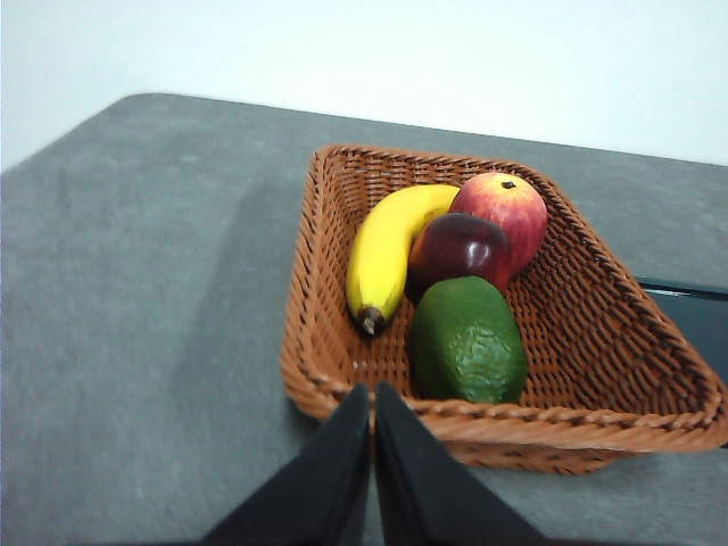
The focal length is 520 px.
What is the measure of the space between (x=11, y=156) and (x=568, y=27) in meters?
0.78

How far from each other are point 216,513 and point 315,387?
0.239 ft

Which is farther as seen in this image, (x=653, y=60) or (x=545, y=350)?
(x=653, y=60)

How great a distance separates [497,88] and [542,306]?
45.2cm

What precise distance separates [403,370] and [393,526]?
19.4 centimetres

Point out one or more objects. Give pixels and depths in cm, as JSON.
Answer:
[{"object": "banana", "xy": [387, 246], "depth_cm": 32.6}, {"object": "dark maroon fruit", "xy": [460, 248], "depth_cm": 30.9}, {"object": "brown wicker basket", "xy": [331, 354], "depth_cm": 26.1}, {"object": "orange-red fruit", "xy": [501, 206], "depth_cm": 34.4}, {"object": "avocado", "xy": [468, 342], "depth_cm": 24.3}]

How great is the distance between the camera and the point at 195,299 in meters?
0.34

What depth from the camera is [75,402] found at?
258 mm

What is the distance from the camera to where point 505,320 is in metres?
0.26

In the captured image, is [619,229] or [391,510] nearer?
[391,510]

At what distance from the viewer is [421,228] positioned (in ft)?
1.21

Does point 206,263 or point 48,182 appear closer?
point 206,263

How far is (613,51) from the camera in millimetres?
679

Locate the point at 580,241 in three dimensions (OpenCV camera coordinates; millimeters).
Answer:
(139, -21, 347)

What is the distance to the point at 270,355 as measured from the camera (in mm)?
303

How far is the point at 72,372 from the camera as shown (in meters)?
0.27

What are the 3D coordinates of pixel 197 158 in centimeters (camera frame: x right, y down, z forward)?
(-17.9, -11.8, 53.0)

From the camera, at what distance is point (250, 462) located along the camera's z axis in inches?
9.54
